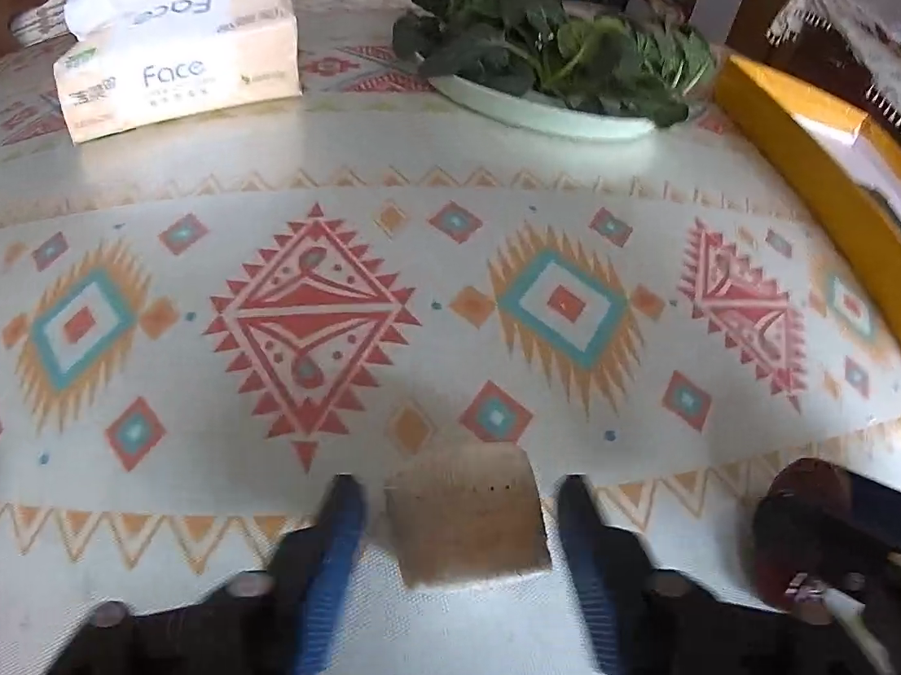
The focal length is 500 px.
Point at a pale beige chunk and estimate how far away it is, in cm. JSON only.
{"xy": [467, 513], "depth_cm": 10.4}
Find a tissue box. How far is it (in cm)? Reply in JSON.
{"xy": [178, 69], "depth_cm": 19.9}
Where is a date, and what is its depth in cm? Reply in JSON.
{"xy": [793, 493], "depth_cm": 11.4}
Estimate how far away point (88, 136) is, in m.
0.202
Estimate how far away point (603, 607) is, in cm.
7.7
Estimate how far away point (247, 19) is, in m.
0.199
